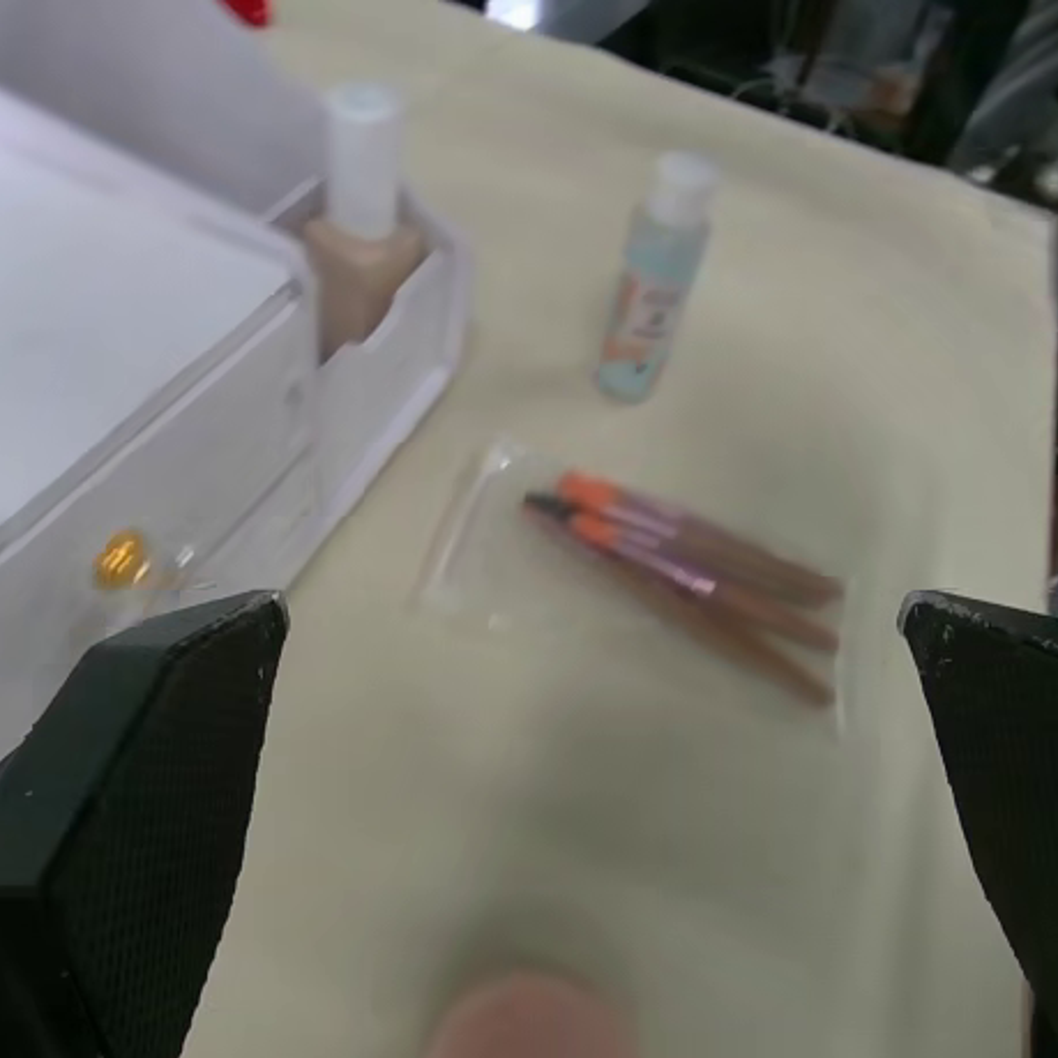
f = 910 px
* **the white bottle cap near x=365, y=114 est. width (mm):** 24
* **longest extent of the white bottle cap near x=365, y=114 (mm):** 48
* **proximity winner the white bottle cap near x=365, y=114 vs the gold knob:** gold knob
